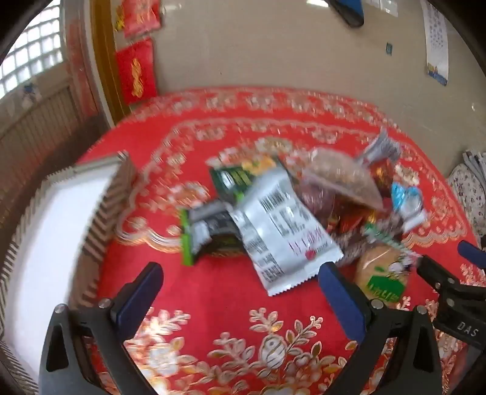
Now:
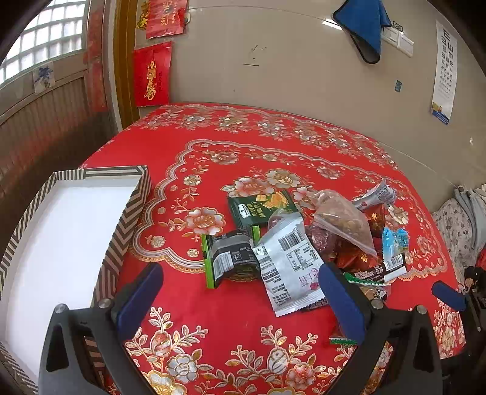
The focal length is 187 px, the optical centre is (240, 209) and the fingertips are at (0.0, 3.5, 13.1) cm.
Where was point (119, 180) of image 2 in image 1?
[104, 171]
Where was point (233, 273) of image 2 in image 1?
[215, 247]
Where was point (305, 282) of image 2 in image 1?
[298, 250]
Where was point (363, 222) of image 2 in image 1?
[367, 177]
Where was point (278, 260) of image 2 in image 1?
[261, 226]
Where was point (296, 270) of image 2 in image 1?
[284, 236]
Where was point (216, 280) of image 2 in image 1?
[194, 256]
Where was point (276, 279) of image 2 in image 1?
[261, 250]
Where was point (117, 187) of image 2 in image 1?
[103, 179]
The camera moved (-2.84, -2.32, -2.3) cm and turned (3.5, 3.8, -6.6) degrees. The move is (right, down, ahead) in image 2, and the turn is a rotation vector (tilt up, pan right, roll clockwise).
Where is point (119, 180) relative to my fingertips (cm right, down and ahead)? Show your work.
Match in image 1: (104, 171)
Lens distortion: too large to triangulate
Depth ≈ 23.2 cm
Right of the camera ≈ -17.8 cm
Down from the camera ≈ -4.2 cm
Offset = (right, down, depth) - fingertips = (-17.8, -4.2, 23.2) - (0.0, 3.5, 13.1) = (-17.8, -7.7, 10.1) cm
Between the fingers? no
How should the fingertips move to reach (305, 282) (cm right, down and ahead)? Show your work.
Match in image 1: (298, 250)
Lens distortion: too large to triangulate
Depth ≈ 14.5 cm
Right of the camera ≈ 5.6 cm
Down from the camera ≈ 6.3 cm
Offset = (right, down, depth) - fingertips = (5.6, 6.3, 14.5) - (0.0, 3.5, 13.1) = (5.6, 2.8, 1.4) cm
Between the fingers? no
